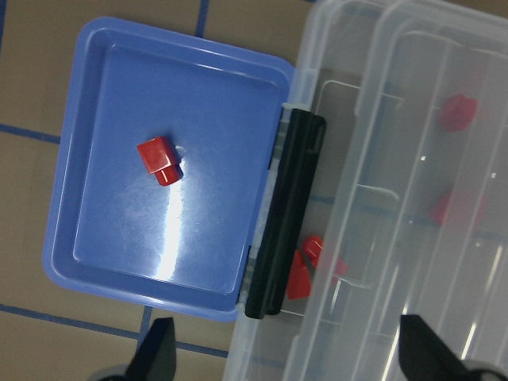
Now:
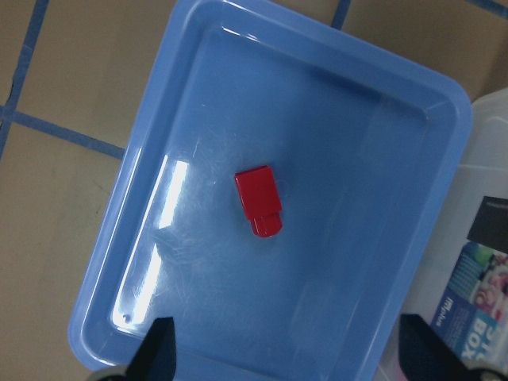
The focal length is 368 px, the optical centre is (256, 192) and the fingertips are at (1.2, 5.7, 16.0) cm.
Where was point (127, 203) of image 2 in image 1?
[69, 172]
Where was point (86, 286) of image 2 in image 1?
[49, 228]
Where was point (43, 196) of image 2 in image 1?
[16, 175]
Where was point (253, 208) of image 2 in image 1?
[153, 166]
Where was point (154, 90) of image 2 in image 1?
[73, 95]
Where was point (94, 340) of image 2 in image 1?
[62, 267]
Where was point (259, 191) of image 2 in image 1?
[155, 154]
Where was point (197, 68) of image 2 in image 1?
[105, 76]
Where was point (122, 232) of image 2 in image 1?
[70, 193]
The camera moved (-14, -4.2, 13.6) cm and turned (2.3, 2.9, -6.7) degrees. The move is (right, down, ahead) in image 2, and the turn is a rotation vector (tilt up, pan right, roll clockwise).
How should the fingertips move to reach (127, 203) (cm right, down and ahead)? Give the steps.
In image 1: (69, 172)
Lens distortion: small
Corrected for the turn = (69, 172) rotated by (-2.3, -2.9, 6.7) degrees = (48, 163)
Shift in x = 48 − 127 = -79 px
Pixels from centre = 48 − 256 = -208 px
Depth = (focal length × move right − pixels from centre × move ahead) / shift = (368 × (-14) − (-208) × 13.6) / (-79) = (-5152 − (-2828.8)) / (-79) = -2323.2 / (-79) = 29.4 cm
Right of the camera = (x − centre x) × depth / focal length = (127 − 256) × 29.4 / 368 = -10.3 cm
Down from the camera = (y − centre y) × depth / focal length = (203 − 192) × 29.4 / 368 = 0.9 cm
From the fingertips = (right, down, depth) − fingertips = (-10.3, 0.9, 29.4) − (1.2, 5.7, 16.0) = (-11.5, -4.8, 13.4) cm
Between the fingers? no
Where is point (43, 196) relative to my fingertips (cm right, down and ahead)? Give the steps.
In image 1: (16, 175)
Lens distortion: small
Corrected for the turn = (16, 175) rotated by (-2.3, -2.9, 6.7) degrees = (-8, 160)
Shift in x = -8 − 43 = -51 px
Pixels from centre = -8 − 256 = -264 px
Depth = (focal length × move right − pixels from centre × move ahead) / shift = (368 × (-14) − (-264) × 13.6) / (-51) = (-5152 − (-3590.4)) / (-51) = -1561.6 / (-51) = 30.6 cm
Right of the camera = (x − centre x) × depth / focal length = (43 − 256) × 30.6 / 368 = -17.7 cm
Down from the camera = (y − centre y) × depth / focal length = (196 − 192) × 30.6 / 368 = 0.3 cm
From the fingertips = (right, down, depth) − fingertips = (-17.7, 0.3, 30.6) − (1.2, 5.7, 16.0) = (-18.9, -5.4, 14.6) cm
Between the fingers? no
